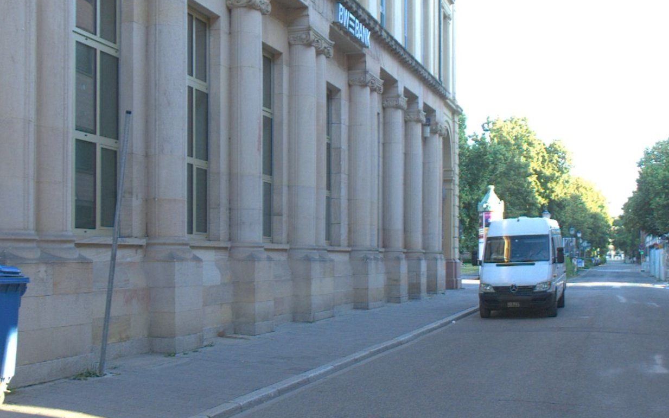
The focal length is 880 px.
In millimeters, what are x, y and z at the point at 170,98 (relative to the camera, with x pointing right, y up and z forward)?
(-2419, 1550, 12911)

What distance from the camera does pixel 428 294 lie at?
30.3 meters

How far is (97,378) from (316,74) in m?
10.3

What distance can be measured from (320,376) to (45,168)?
14.3ft

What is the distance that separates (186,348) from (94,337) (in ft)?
6.45

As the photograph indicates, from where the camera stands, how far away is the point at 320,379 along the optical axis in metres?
11.5

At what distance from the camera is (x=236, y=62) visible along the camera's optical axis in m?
15.9

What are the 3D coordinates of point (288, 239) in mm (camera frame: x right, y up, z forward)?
(-978, -622, 18522)

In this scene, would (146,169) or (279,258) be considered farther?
(279,258)

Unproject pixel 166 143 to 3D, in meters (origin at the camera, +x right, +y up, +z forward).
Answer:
(-2.48, 0.92, 12.83)

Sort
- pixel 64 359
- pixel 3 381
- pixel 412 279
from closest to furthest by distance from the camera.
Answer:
pixel 3 381, pixel 64 359, pixel 412 279

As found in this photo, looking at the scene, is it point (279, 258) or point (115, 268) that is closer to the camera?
point (115, 268)

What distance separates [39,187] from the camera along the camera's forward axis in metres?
9.97

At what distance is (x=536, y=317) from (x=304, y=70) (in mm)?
8279

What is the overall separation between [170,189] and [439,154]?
20.3 meters

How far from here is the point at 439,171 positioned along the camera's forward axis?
3202 centimetres

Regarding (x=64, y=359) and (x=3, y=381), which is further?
(x=64, y=359)

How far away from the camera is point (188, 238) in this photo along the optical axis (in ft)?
43.1

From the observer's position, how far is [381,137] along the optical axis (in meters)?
26.3

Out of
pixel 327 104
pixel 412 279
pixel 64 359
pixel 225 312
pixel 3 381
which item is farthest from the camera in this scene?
pixel 412 279

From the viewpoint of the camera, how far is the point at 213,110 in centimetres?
1562

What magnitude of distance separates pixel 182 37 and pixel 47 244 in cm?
434

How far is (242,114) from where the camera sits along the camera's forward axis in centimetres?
1575
